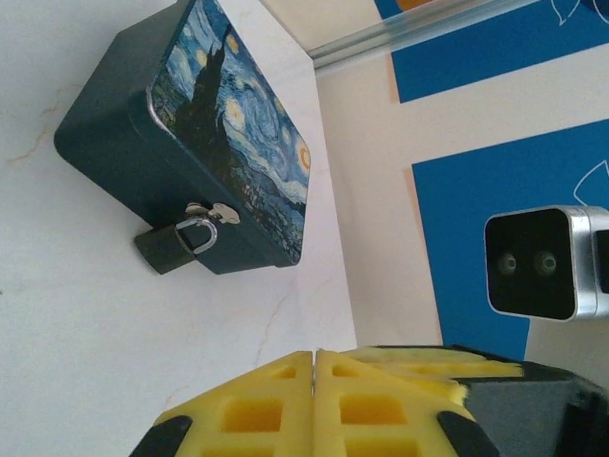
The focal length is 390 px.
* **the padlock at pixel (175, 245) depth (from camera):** 0.26 m.
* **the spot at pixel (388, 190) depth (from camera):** 0.69 m.
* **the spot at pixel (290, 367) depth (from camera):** 0.08 m.
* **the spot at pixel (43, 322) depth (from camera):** 0.20 m.
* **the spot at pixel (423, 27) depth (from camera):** 0.67 m.
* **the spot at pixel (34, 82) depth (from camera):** 0.22 m.
